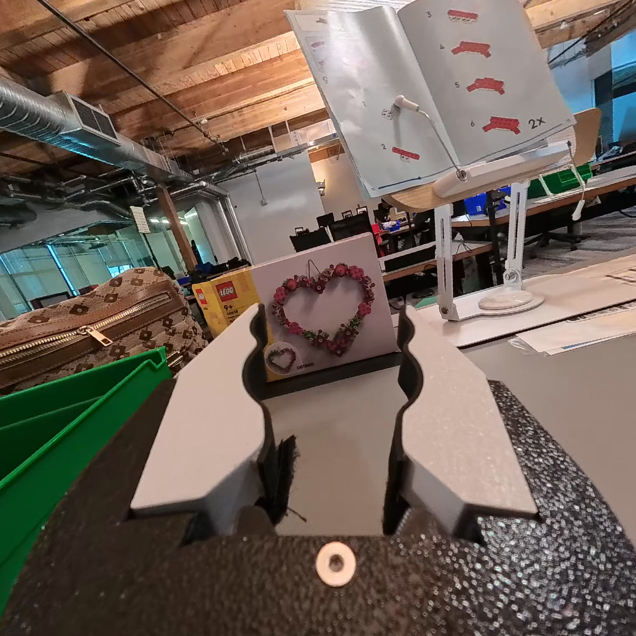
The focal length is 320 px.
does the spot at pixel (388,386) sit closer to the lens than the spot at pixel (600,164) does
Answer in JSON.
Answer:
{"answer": true}
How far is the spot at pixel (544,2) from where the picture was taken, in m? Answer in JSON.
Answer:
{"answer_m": 4.97}
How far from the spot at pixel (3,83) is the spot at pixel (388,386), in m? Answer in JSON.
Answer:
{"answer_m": 4.11}
